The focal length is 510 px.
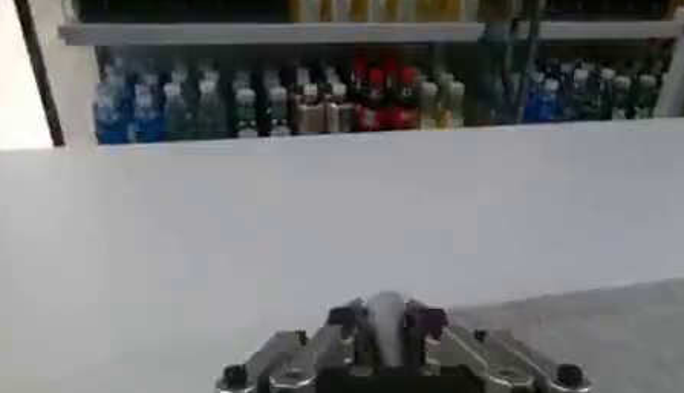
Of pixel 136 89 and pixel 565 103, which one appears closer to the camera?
pixel 136 89

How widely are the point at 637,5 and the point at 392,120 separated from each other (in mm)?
663

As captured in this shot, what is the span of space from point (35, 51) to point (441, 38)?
80.6 cm

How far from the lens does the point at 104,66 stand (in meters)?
1.07

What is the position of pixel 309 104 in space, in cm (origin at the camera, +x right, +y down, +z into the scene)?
(-7.1, -20.4, 113.0)

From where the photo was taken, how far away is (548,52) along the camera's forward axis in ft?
4.11

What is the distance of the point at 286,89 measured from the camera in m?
1.16

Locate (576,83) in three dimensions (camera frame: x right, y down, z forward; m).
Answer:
(0.594, -0.287, 1.260)

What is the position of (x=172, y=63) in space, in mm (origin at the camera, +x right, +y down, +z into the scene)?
(-357, -280, 1072)

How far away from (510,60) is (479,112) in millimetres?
169

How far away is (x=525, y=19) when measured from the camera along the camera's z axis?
1.06 m

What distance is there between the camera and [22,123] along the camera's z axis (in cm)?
171.3

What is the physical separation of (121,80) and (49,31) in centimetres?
15.3

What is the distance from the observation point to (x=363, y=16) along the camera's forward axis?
1.09 metres

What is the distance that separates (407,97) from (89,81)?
695 mm

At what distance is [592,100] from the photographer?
4.294 feet

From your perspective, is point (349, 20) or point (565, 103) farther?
point (565, 103)

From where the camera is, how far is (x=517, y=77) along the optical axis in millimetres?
1122

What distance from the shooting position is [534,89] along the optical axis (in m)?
1.25

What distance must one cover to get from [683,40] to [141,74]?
46.55 inches
